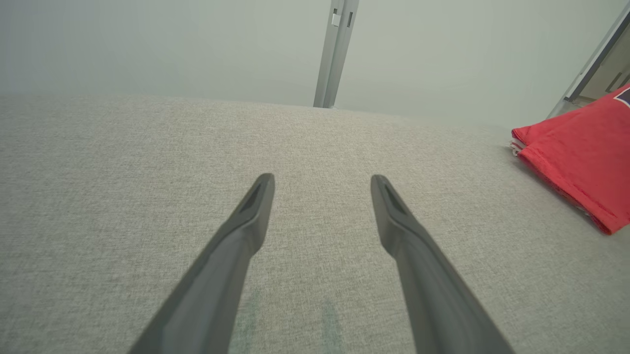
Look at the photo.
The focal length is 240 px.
Of the two, the red garment and the spot at pixel [392, 271], which is closest to the camera? the spot at pixel [392, 271]
